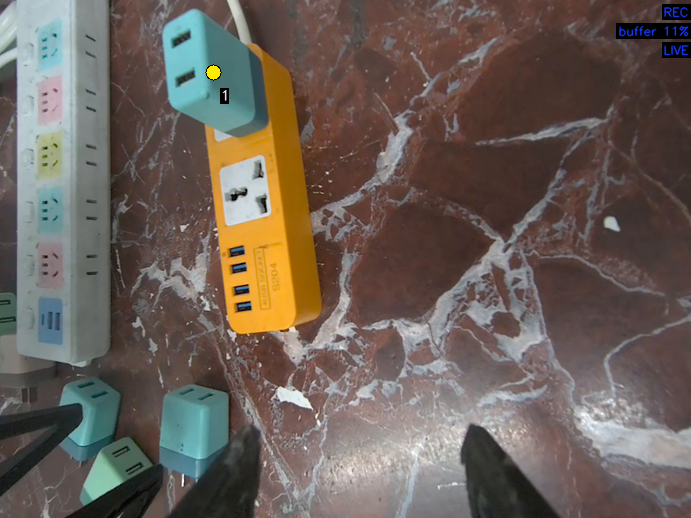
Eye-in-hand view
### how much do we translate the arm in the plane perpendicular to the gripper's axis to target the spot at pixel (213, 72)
Left by 6.5cm / up by 8.6cm.

